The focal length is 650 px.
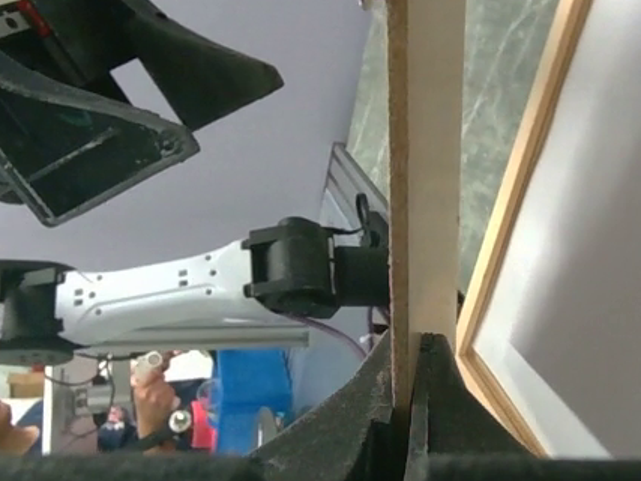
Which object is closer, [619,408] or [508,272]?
[619,408]

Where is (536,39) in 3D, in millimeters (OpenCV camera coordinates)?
(159, -148, 465)

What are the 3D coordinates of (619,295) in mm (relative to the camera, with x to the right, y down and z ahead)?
(178, 33, 366)

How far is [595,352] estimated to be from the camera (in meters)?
0.383

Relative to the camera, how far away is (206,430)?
1530 millimetres

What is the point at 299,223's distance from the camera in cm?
63.6

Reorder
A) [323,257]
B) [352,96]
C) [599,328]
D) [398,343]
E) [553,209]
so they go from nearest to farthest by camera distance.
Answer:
1. [398,343]
2. [599,328]
3. [553,209]
4. [323,257]
5. [352,96]

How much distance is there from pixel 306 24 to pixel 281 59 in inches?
2.12

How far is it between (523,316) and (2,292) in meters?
0.480

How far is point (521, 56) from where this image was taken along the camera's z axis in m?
0.482

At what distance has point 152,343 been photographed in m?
0.700

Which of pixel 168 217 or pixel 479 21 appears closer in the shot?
pixel 479 21

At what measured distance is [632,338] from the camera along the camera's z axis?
1.156 feet

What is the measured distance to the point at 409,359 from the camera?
0.112m

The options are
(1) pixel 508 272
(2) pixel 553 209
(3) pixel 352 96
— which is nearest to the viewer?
(2) pixel 553 209

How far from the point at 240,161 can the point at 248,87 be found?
52.9 centimetres

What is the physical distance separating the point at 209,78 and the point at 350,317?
491 millimetres

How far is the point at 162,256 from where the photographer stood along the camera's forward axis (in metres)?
0.948

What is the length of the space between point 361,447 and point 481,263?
425 mm

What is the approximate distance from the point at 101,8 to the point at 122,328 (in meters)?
0.351

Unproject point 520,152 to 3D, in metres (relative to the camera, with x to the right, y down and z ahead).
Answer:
(0.140, -0.062, 0.444)

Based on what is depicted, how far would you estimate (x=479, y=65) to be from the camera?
1.778ft

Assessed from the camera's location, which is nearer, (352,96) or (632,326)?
(632,326)
